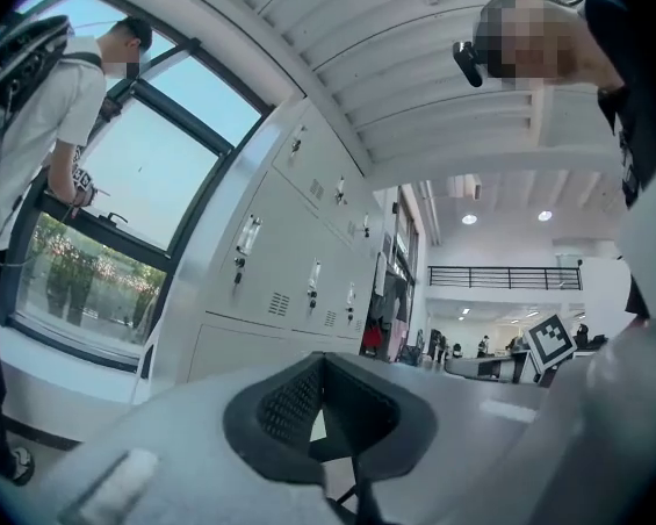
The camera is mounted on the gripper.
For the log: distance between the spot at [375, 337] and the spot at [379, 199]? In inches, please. 73.6 in
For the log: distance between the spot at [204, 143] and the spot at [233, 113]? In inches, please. 16.7 in
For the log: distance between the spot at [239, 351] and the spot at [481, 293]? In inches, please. 294.6 in
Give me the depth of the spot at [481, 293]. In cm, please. 514.3 cm
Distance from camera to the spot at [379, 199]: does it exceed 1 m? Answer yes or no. yes
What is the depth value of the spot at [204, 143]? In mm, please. 868 mm
